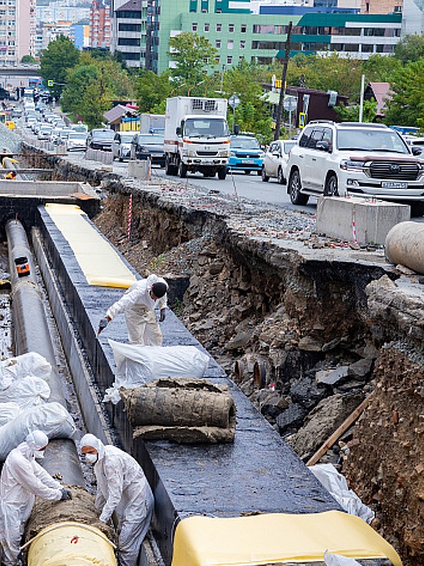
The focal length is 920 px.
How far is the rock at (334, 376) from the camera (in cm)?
1033.6
